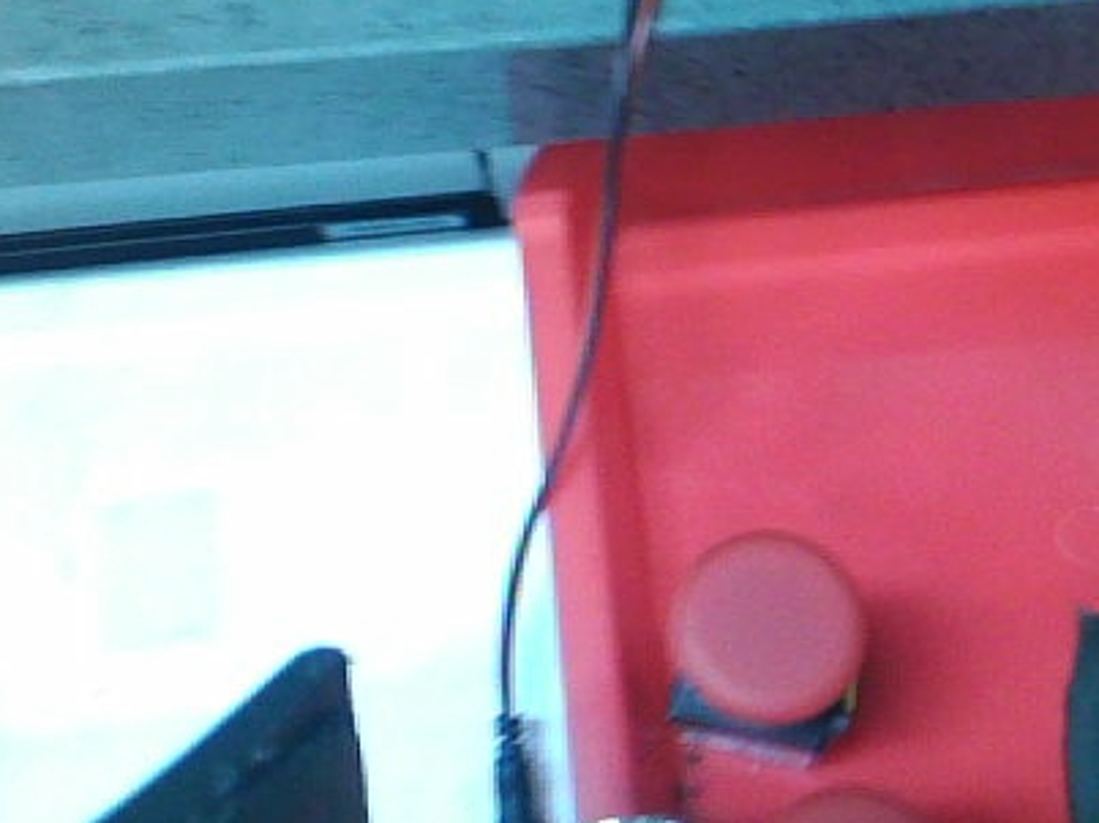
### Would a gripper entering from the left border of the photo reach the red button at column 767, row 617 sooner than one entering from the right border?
No.

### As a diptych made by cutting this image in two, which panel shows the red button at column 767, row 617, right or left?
Right.

